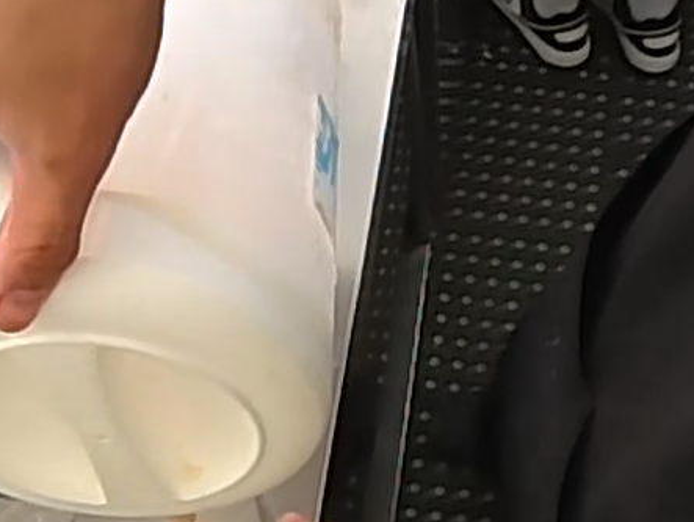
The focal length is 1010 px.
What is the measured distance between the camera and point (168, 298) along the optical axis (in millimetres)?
328

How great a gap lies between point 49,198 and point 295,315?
0.10m

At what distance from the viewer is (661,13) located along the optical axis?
149.1cm

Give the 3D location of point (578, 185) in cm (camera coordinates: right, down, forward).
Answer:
(36.0, -11.7, 154.4)

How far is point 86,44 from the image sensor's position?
0.932ft

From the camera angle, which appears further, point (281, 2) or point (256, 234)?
point (281, 2)

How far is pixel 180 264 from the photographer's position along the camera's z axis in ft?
1.09

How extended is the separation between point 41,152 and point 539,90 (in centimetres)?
140.6

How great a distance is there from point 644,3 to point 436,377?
65.6 cm

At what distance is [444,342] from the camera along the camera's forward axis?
1.46 m

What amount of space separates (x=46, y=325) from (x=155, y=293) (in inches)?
1.41

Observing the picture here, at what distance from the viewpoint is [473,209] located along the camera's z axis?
1.55 metres

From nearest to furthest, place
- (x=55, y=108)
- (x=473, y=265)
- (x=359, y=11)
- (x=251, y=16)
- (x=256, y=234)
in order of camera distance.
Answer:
(x=55, y=108) < (x=256, y=234) < (x=251, y=16) < (x=359, y=11) < (x=473, y=265)

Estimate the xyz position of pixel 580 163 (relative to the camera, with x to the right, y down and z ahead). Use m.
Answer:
(0.366, -0.152, 1.557)

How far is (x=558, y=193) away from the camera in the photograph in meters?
1.54

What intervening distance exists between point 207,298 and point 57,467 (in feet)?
0.40

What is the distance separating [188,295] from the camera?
0.33 meters

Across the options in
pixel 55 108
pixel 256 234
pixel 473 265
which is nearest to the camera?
pixel 55 108

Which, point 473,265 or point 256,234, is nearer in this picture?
point 256,234

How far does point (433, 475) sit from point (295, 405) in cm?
106.3

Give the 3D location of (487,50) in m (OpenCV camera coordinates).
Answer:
(0.234, -0.347, 1.655)

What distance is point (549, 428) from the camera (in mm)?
507

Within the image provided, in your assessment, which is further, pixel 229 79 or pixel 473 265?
pixel 473 265
